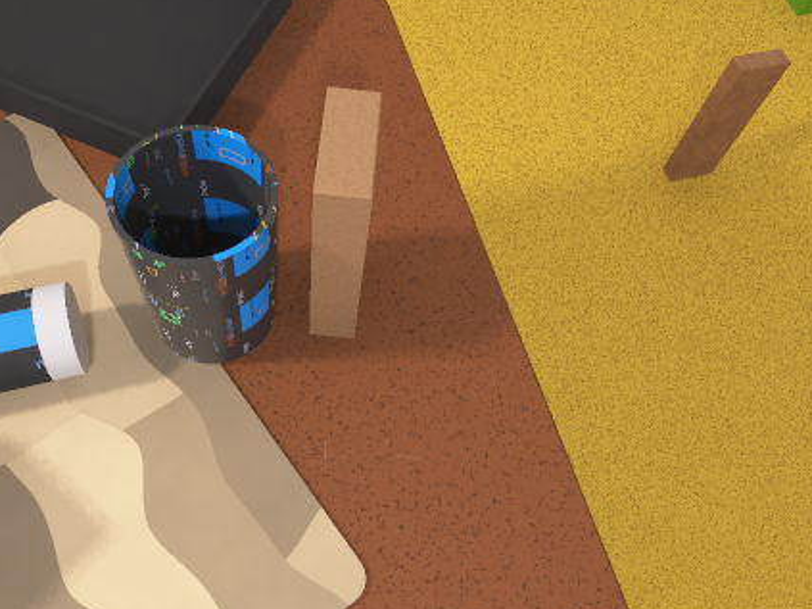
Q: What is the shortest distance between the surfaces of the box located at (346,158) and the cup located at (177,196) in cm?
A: approx. 1.6 centimeters
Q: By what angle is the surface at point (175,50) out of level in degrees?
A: approx. 0°
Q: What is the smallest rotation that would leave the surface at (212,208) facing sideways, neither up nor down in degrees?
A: approx. 2°
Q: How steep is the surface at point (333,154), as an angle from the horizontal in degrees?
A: approx. 0°
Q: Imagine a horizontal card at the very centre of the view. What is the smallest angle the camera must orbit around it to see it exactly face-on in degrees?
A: approx. 29°
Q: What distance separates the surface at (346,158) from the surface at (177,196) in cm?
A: approx. 10.5 centimeters
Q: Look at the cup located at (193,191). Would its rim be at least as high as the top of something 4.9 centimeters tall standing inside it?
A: yep
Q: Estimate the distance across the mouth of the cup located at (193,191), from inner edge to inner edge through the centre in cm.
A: approx. 6.6 centimeters
